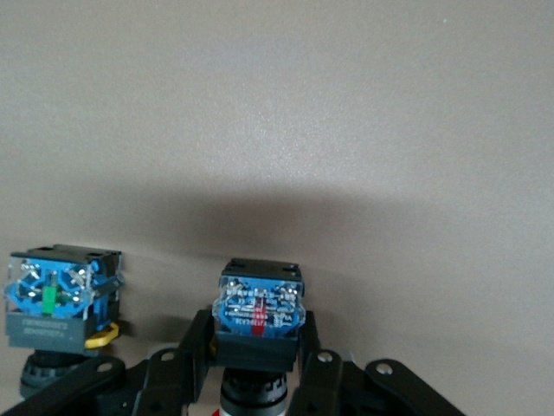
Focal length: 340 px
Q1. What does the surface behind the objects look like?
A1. It is a plain, smooth, greyish-beige surface with a soft shadow across it.

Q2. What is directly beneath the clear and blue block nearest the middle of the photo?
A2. A round black part

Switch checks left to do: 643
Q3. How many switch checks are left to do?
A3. 643 switch checks

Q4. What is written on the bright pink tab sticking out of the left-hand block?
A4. The tab sticking out of the left-hand block is yellow, not pink, and no writing can be made out on it.

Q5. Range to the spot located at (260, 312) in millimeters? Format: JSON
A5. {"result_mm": 133}

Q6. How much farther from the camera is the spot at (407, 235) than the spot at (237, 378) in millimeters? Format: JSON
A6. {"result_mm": 26}

